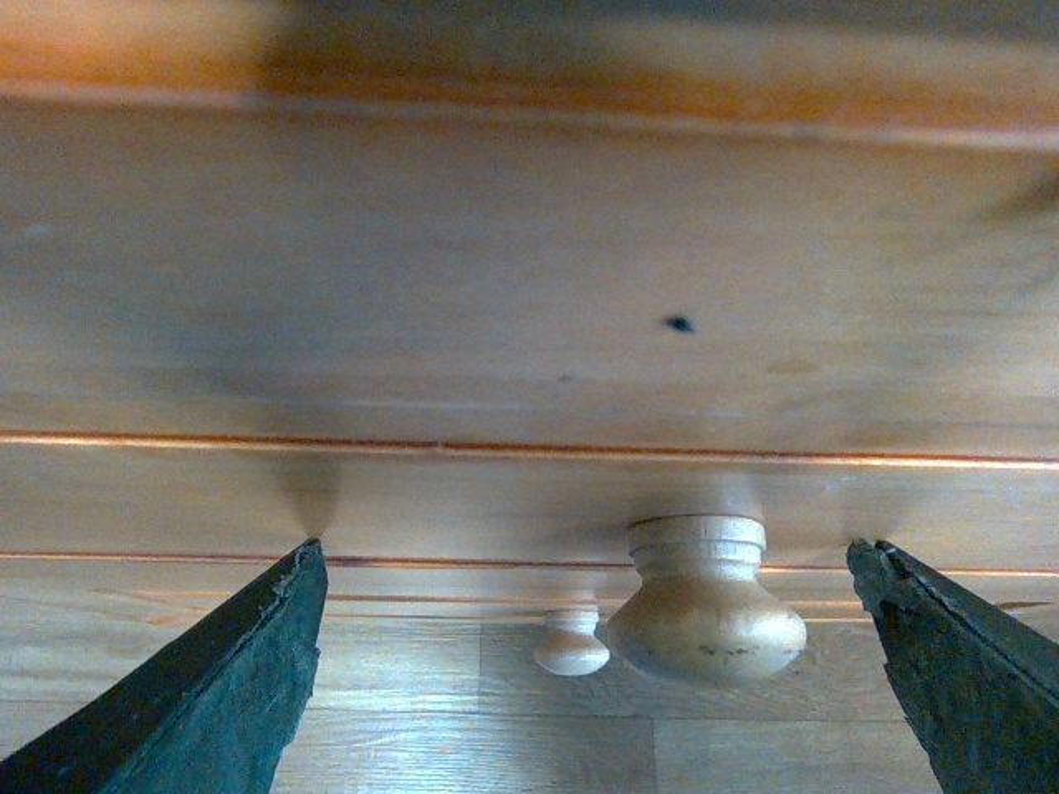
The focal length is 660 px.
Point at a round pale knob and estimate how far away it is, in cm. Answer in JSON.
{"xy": [700, 621], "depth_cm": 7.9}
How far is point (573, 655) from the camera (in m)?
0.225
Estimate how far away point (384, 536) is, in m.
0.110
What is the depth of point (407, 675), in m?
0.400
